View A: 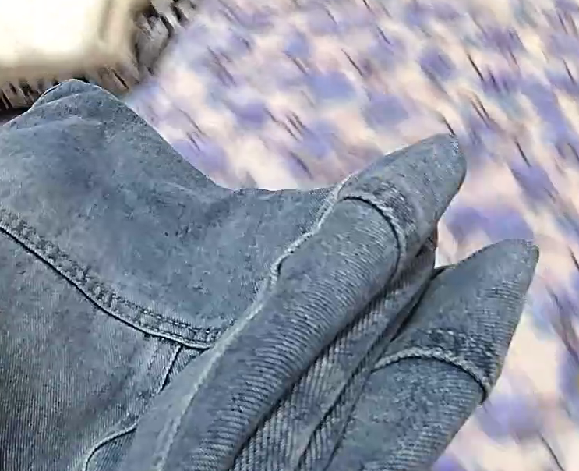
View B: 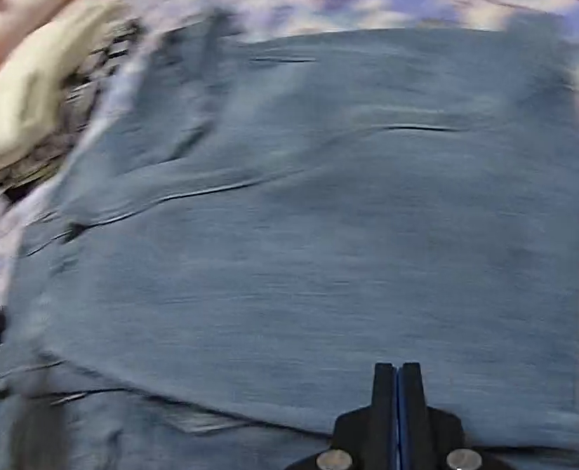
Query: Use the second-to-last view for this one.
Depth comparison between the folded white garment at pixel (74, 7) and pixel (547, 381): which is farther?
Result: The folded white garment at pixel (74, 7).
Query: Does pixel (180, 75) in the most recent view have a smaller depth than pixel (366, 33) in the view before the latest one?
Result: Yep.
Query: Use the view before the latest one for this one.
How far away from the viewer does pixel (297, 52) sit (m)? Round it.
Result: 0.60 meters.
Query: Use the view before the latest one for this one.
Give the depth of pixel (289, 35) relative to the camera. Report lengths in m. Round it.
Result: 0.62 meters.
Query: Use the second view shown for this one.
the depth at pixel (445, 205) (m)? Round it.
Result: 0.17 meters.
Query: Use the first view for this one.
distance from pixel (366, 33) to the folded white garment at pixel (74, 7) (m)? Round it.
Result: 0.38 meters.
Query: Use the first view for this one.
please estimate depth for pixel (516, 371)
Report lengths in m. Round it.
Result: 0.35 meters.
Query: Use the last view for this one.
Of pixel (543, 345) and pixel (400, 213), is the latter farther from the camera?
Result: Yep.
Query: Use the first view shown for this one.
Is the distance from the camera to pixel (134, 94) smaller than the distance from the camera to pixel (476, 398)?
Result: Nope.
